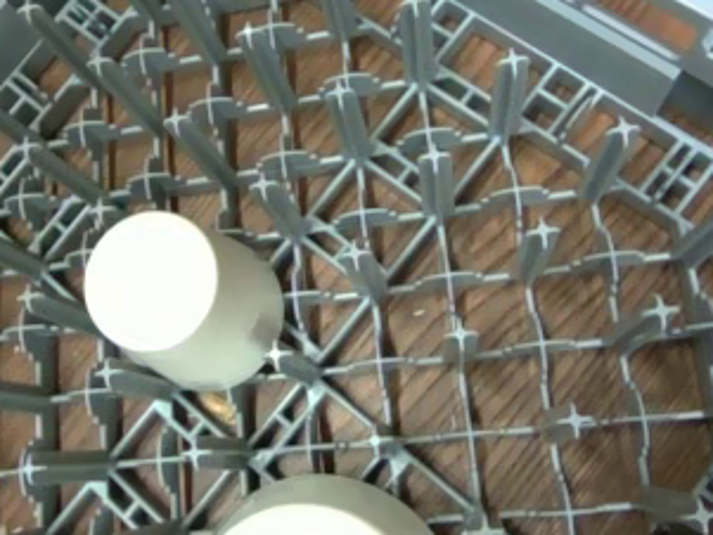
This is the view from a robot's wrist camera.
the white cup @ column 183, row 292 real width: 60 millimeters.
distance from camera to the dish rack: 369 millimeters.
the white cup @ column 183, row 292 range from camera: 303 millimeters.
